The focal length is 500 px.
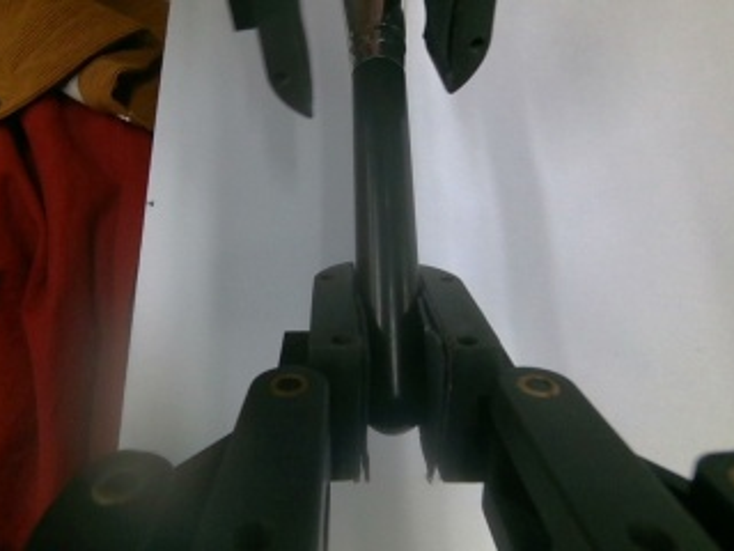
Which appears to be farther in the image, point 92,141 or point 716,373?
point 92,141

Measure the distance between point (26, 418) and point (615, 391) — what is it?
0.772ft

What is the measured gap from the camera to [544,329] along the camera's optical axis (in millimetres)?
156

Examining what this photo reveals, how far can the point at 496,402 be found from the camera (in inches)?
2.75

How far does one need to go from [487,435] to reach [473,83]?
13.6 centimetres

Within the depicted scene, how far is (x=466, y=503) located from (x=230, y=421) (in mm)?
77

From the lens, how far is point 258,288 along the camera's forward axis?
0.168m

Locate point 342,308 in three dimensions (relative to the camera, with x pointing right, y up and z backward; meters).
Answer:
(-0.004, -0.006, -0.087)

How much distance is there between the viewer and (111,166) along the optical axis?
244 mm

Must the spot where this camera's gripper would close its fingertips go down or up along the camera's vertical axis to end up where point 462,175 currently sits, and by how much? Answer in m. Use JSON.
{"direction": "up", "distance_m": 0.040}

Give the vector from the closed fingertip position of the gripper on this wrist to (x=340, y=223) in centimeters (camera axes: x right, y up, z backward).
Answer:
(-1.1, 2.4, -5.6)

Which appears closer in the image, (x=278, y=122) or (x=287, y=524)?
(x=287, y=524)

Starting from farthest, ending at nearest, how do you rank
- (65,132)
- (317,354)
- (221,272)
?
(65,132)
(221,272)
(317,354)

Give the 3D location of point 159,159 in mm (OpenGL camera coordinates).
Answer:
(-77, 43, -181)

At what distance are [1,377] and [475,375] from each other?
8.81 inches

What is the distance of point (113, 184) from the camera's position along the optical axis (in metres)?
0.242

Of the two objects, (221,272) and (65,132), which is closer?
(221,272)

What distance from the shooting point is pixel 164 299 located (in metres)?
0.170

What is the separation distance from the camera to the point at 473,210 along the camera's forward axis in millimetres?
166

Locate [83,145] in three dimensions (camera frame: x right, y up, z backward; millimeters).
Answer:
(-144, 66, -243)

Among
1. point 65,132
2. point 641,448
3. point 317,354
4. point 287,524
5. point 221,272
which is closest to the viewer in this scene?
point 287,524

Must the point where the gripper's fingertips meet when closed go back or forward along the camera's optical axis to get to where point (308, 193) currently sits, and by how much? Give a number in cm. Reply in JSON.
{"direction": "forward", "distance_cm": 6.0}

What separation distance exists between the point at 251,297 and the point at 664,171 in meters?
0.139

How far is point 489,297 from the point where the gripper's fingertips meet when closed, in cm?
5.9

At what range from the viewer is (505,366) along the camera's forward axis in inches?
2.95

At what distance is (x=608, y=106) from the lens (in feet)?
0.550

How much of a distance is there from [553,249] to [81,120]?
23.5 centimetres
